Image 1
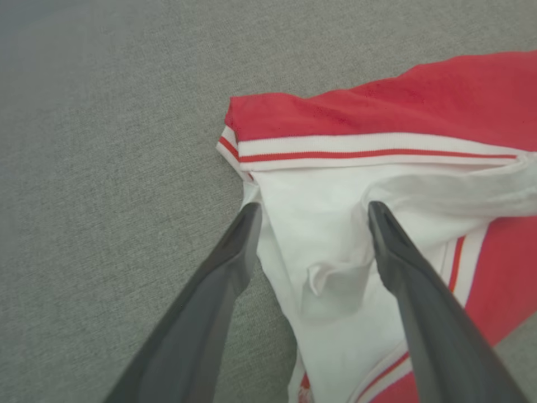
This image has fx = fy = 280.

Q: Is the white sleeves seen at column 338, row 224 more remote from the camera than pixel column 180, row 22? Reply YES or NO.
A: NO
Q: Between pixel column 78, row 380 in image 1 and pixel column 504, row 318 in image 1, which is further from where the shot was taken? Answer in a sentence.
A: Given pixel column 504, row 318 in image 1 and pixel column 78, row 380 in image 1, the farther one from the lens is pixel column 78, row 380 in image 1.
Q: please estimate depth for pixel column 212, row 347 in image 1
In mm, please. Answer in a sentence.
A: Measured from the camera, pixel column 212, row 347 in image 1 is 68 mm away.
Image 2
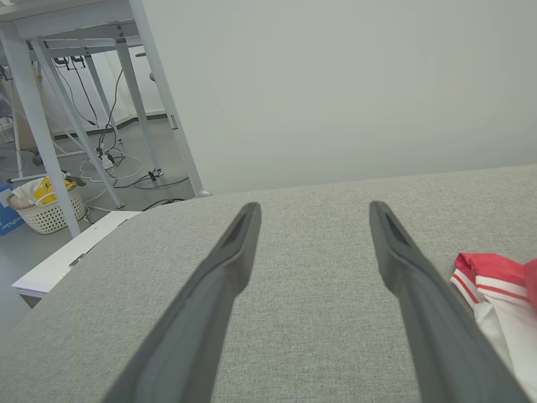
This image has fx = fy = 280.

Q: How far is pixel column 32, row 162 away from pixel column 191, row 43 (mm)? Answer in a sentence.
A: A string stretched from pixel column 32, row 162 to pixel column 191, row 43 would measure 2497 mm.
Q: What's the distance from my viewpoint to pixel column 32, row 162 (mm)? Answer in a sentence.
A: In camera coordinates, pixel column 32, row 162 has a depth of 2384 mm.
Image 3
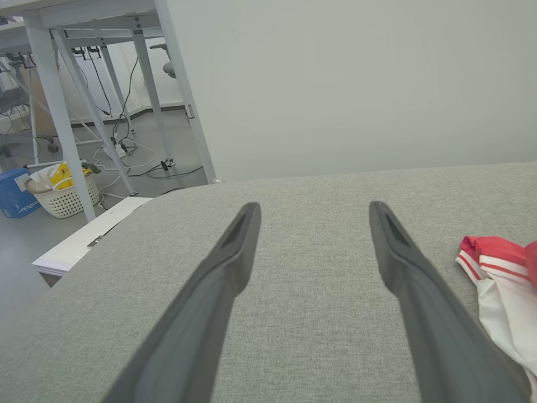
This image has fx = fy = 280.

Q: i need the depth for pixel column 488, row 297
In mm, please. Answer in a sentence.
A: The depth of pixel column 488, row 297 is 199 mm.
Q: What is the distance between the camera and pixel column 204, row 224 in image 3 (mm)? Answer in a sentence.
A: The distance from the camera to pixel column 204, row 224 in image 3 is 400 mm.
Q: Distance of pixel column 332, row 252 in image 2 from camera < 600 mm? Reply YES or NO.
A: YES
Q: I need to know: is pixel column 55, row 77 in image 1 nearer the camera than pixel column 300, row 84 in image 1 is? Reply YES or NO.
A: NO
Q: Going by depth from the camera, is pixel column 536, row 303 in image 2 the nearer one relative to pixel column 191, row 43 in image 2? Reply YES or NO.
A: YES
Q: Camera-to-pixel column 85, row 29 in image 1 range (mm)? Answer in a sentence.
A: As far as I can tell, pixel column 85, row 29 in image 1 is 246 mm from the camera.
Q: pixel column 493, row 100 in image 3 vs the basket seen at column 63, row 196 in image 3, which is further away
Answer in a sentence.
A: Of pixel column 493, row 100 in image 3 and the basket seen at column 63, row 196 in image 3, the more remote from the camera is the basket seen at column 63, row 196 in image 3.
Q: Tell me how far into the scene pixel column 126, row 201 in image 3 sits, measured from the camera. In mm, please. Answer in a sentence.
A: The estimated depth of pixel column 126, row 201 in image 3 from the camera is 1014 mm.
